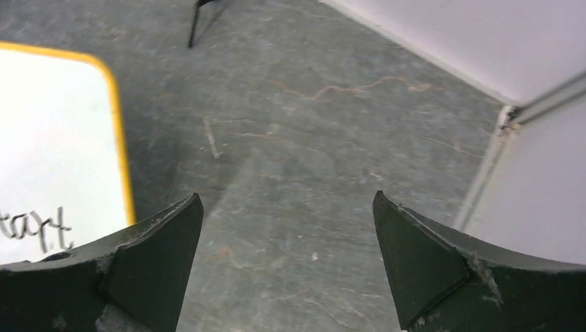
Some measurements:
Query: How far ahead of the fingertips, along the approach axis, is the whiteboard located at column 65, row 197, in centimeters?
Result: 9.2 centimeters
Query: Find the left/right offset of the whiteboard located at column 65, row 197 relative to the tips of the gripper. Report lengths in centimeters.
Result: 23.8 centimeters to the left
